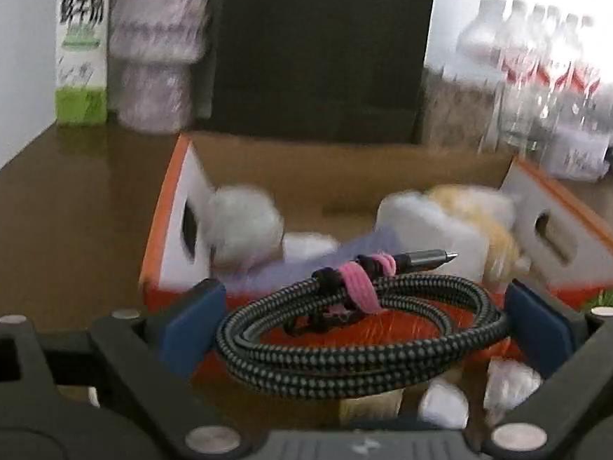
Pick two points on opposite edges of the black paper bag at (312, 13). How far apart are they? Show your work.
True size ~ 24.7 cm
Opposite edges: (222, 1), (427, 30)
Apparent size = sqrt((427 - 222)**2 + (30 - 1)**2) = 207 px
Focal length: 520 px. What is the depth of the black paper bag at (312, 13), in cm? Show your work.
Depth = focal length * true size / apparent size = 520 * 24.7 / 207 = 62.0 cm
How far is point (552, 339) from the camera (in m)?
0.113
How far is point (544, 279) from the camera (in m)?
0.430
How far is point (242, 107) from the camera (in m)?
0.628
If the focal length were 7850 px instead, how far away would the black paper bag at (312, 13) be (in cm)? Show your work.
Depth = focal length * true size / apparent size = 7850 * 24.7 / 207 = 936.7 cm
